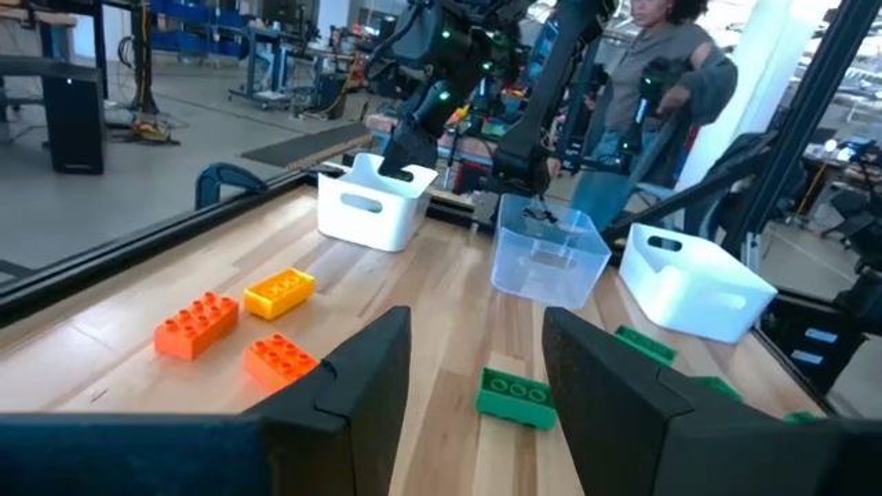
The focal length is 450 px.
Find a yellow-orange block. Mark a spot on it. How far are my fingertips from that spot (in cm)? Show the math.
Where the fingertips would meet: at (485, 330), depth ≈ 11.0 cm
Yellow-orange block: at (280, 291), depth ≈ 41.9 cm
Forward = object depth − fingertip depth = 41.9 − 11.0 = 30.9 cm
Right of the fingertips ≈ -16.4 cm
Down from the fingertips ≈ 1.8 cm
Straight-line distance = √(forward² + right² + down²) = √(30.9² + (-16.4)² + 1.8²) = 35.0 cm
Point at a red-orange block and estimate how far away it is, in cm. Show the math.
Position in the image: (200, 324)
Edges: (183, 308), (209, 344)
Size in the image = √((209 − 183)² + (344 − 308)²) = 44 px
Real size ≈ 3.7 cm
Distance = focal length × real size ÷ size in the image = 450 × 3.7 ÷ 44 = 37.8 cm
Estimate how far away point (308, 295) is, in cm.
45.2
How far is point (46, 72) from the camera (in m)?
2.54
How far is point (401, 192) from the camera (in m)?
0.74
